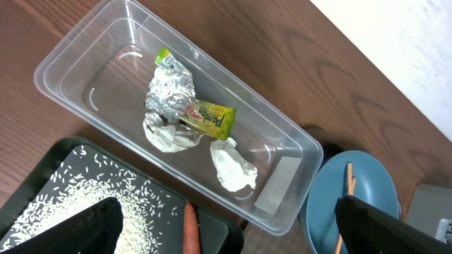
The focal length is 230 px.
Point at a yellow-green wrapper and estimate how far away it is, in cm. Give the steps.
Pixel: (209, 116)
Opposite edges: (185, 108), (231, 125)
Size in pixels = sqrt((231 - 185)^2 + (125 - 108)^2) = 49 px
Actual size: about 6.8 cm
Distance from the camera = focal length * actual size / size in pixels = 230 * 6.8 / 49 = 31.9 cm
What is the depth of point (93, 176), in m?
0.299
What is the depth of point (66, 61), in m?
0.229
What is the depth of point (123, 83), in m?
0.325
